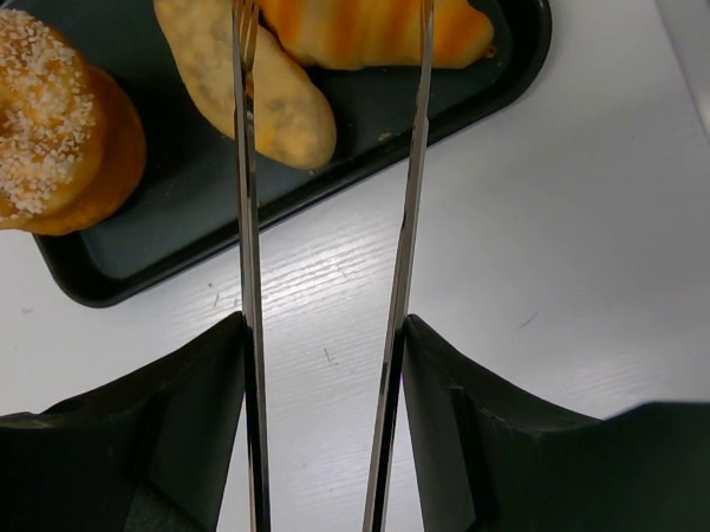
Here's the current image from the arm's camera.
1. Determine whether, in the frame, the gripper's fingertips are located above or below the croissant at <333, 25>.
The gripper's fingertips appear below the croissant at <333, 25> in the frame.
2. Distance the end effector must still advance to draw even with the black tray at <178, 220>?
About 141 mm.
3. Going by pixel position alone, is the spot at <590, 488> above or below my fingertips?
The spot at <590, 488> appears below the fingertips in the picture.
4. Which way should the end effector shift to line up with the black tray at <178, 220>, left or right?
Looks like left.
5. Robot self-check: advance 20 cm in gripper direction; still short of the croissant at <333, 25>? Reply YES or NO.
NO
